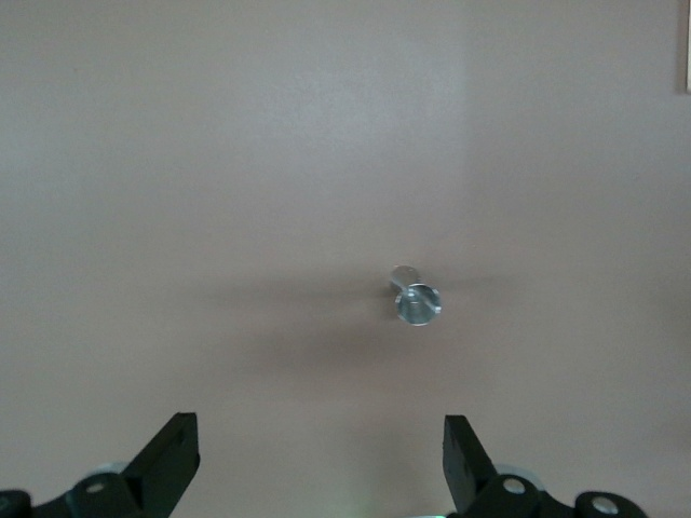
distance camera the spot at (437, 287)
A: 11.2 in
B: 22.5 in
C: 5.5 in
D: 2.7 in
B: 22.5 in
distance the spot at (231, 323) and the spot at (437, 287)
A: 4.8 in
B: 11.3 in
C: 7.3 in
B: 11.3 in
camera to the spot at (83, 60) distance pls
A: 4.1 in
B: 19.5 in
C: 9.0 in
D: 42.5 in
B: 19.5 in
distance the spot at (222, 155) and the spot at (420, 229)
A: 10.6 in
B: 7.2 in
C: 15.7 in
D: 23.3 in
A: 10.6 in
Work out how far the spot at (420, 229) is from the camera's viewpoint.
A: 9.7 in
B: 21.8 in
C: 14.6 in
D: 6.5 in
B: 21.8 in
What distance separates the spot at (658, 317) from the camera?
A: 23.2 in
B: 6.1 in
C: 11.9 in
A: 23.2 in
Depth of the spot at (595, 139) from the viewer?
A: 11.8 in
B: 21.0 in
B: 21.0 in
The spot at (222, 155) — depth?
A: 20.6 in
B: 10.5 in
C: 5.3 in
A: 20.6 in
